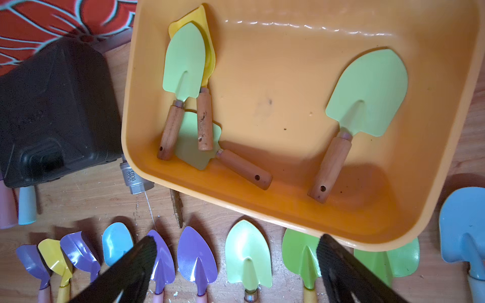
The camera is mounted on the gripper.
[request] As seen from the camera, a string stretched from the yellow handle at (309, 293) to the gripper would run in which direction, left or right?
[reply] left
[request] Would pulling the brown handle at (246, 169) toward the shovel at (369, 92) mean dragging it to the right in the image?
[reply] yes
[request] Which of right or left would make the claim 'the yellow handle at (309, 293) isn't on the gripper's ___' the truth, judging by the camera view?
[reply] left
